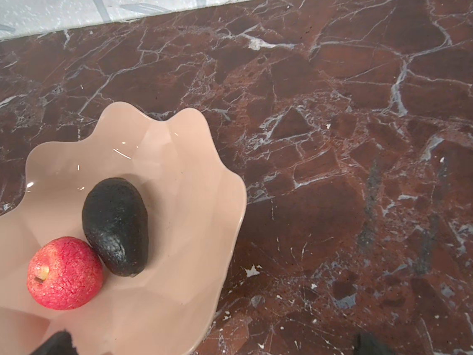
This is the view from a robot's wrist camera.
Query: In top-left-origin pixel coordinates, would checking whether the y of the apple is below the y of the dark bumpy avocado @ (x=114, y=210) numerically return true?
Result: no
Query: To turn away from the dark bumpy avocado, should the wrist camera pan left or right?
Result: right
